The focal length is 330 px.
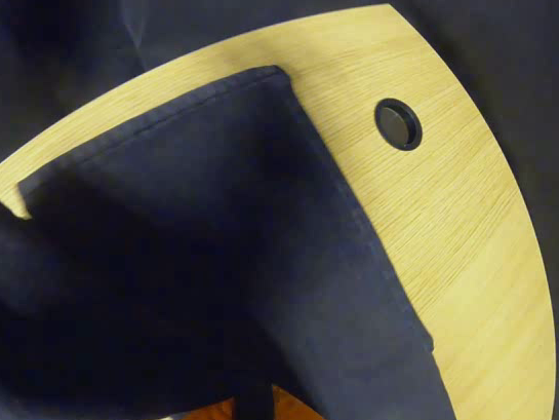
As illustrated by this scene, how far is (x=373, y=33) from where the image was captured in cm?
32.1

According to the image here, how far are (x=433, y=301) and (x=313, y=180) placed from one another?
0.182 metres

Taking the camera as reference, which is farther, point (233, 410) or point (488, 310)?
point (488, 310)

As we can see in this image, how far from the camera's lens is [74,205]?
0.185 m

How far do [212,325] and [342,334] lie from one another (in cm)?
10.7

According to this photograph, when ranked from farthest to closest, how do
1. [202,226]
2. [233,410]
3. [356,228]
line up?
1. [356,228]
2. [202,226]
3. [233,410]

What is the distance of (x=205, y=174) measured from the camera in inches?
8.75

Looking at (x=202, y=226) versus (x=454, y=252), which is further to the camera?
(x=454, y=252)

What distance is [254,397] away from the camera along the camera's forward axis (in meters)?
0.118

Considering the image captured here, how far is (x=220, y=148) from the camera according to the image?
0.750 ft

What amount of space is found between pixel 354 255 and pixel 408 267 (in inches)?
2.62

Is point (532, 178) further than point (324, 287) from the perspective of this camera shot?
Yes

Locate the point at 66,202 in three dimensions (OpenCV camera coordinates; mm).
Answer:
(-139, -10, 184)

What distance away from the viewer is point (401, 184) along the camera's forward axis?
0.960 feet

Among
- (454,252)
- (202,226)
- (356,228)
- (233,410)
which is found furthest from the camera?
(454,252)

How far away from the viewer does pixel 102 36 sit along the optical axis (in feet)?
1.623

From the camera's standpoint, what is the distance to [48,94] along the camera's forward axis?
0.514 metres

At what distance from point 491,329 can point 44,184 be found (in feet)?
1.602

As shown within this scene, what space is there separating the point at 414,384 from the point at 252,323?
19.3 centimetres

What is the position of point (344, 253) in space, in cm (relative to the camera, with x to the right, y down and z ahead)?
(5.2, 3.8, 25.4)

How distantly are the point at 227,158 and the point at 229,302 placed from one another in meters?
0.115

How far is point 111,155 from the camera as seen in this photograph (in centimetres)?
19.9

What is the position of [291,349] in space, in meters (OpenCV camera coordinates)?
(0.011, 0.118, 0.226)
